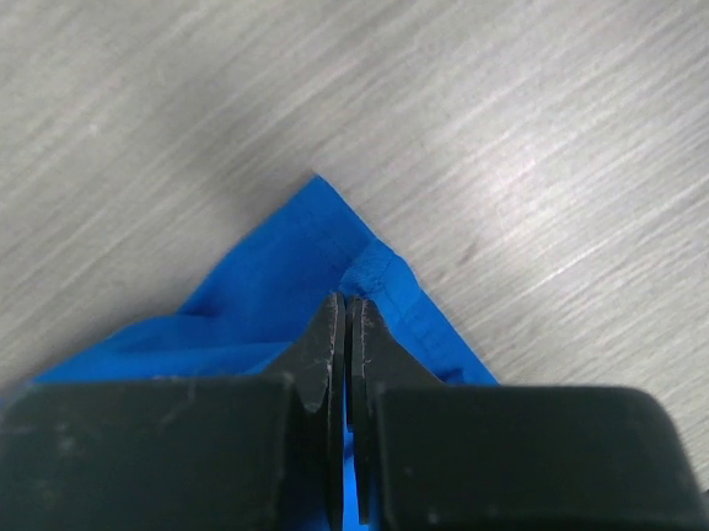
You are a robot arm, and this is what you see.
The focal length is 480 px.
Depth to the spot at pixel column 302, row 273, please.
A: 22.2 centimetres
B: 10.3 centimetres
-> A
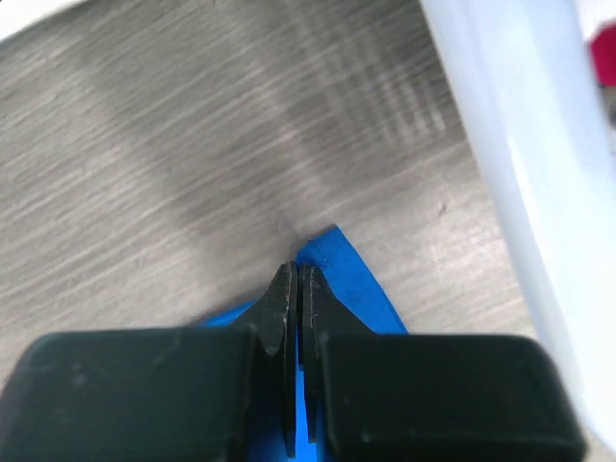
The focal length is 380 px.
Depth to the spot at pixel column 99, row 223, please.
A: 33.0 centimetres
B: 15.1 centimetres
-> B
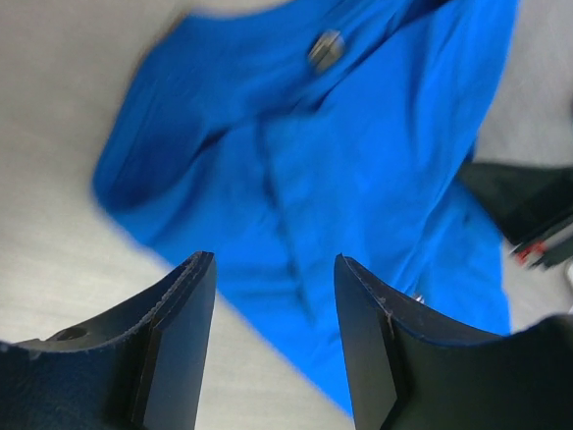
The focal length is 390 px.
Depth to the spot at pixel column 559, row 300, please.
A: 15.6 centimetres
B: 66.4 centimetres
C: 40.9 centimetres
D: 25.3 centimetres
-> B
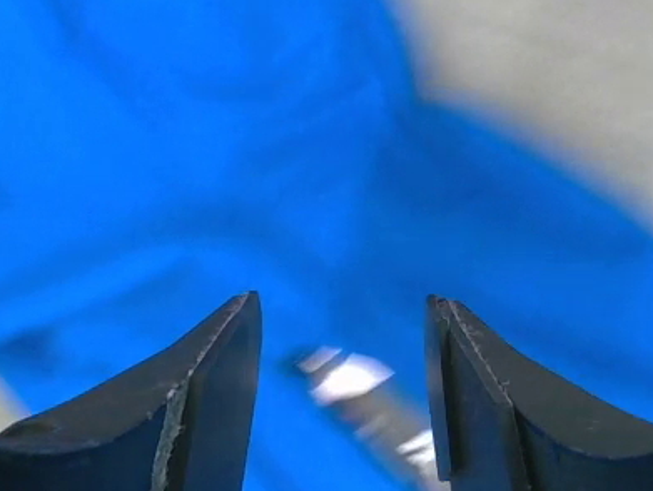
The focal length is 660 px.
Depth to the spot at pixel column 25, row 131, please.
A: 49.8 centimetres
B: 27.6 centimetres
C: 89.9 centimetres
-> B
